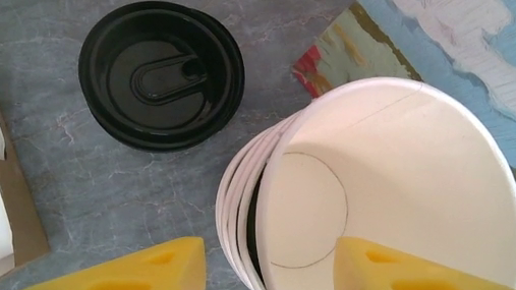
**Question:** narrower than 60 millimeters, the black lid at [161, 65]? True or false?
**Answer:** False.

